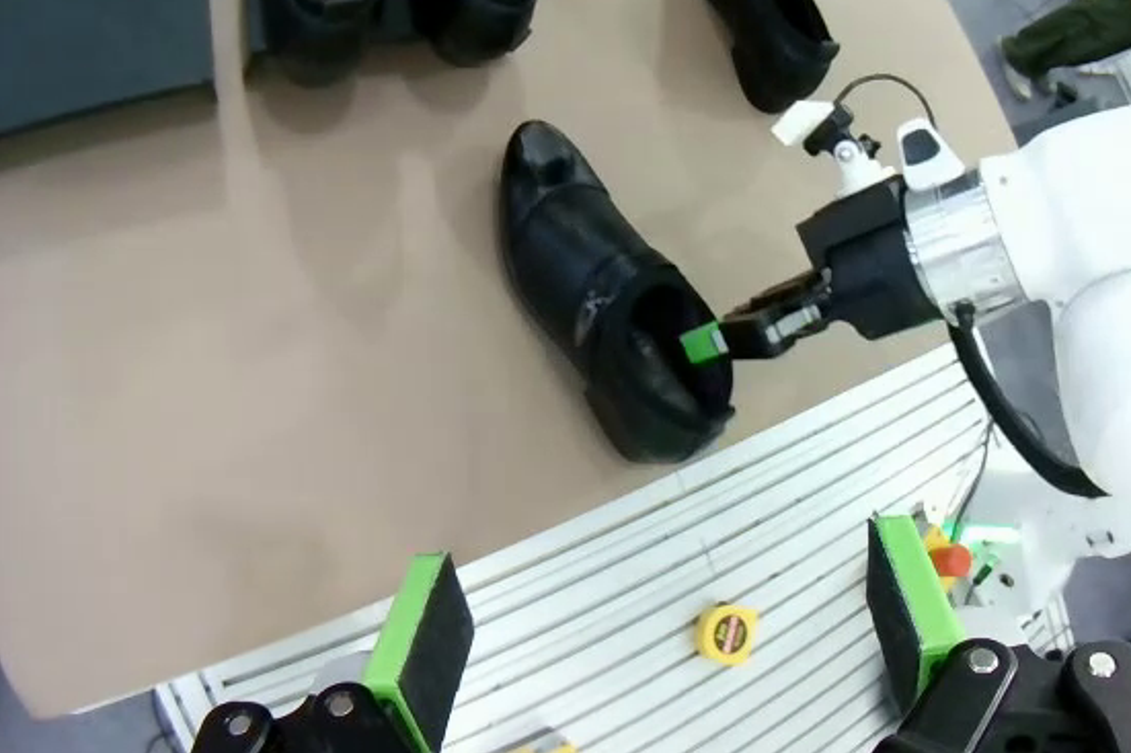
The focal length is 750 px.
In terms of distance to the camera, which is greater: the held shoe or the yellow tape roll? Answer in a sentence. The yellow tape roll, it's more distant.
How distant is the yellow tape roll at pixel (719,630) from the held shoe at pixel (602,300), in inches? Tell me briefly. Somewhere around 15.5 inches.
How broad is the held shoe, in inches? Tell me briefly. 3.9 inches or so.
